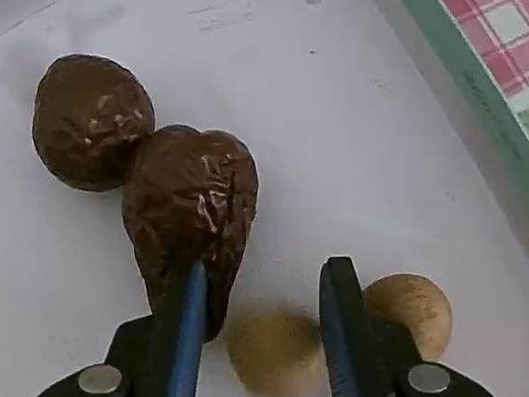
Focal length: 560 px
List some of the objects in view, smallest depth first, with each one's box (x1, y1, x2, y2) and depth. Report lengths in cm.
- brown potato: [363, 273, 453, 361], 11.9 cm
- dark brown wrinkled fruit: [123, 125, 259, 340], 12.6 cm
- dark brown wrinkled fruit: [32, 55, 155, 191], 13.9 cm

